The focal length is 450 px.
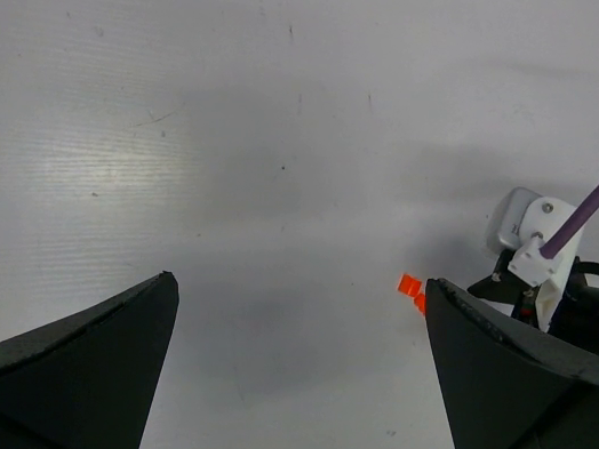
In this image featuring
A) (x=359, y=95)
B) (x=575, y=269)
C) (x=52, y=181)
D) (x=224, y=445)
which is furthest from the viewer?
(x=359, y=95)

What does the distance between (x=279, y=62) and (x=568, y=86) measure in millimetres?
317

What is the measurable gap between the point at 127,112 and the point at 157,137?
0.027 m

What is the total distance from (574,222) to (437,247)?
18.7 cm

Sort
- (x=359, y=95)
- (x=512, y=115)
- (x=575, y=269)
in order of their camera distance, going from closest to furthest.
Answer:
(x=575, y=269) < (x=359, y=95) < (x=512, y=115)

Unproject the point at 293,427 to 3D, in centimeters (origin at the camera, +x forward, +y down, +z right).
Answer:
(37.2, 17.1, -0.5)

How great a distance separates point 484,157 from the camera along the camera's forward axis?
42.9cm

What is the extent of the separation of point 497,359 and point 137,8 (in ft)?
1.126

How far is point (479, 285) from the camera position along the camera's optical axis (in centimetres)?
37.8

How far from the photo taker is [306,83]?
1.220ft

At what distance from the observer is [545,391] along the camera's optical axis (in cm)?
7.1

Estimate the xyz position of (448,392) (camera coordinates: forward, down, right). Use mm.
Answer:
(124, 47, 42)

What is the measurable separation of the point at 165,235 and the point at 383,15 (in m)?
0.266

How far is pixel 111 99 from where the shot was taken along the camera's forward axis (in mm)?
326

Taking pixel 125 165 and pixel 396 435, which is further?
pixel 396 435

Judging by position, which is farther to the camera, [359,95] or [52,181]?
[359,95]

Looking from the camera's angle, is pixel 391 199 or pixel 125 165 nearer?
pixel 125 165

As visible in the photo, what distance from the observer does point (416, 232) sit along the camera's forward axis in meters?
0.406

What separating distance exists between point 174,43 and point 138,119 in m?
0.063

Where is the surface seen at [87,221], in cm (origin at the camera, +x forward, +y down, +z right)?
(32.3, -0.2, -15.1)

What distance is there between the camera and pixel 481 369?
99 millimetres

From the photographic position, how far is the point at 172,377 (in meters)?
0.342

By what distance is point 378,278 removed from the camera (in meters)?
0.395
